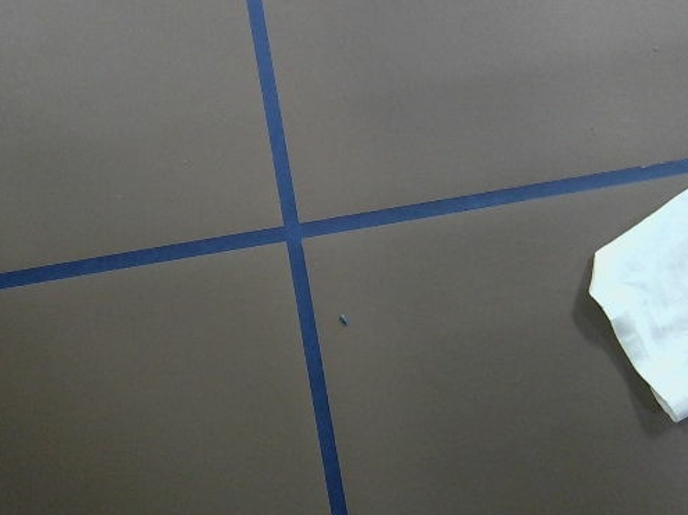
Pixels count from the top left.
Input: Distance of point (x=413, y=106) from the lens in centimetres?
Output: Point (x=413, y=106) sits about 41.8 cm away.
Input: Looking at this photo, what's the depth of point (x=407, y=32) in centimetres?
Output: Approximately 42.1 cm.
Input: Depth reading at point (x=521, y=71) in centimetres?
Output: 42.2 cm or so.
Input: How much distance separates the camera from point (x=470, y=350) in centimetres?
Output: That's 41.1 cm.
Input: So how far is point (x=452, y=499) from point (x=470, y=350) in centimetres?
Output: ~9.3 cm
Input: What distance is point (x=170, y=460) from the camera at in centimetres?
Output: Roughly 40.0 cm.
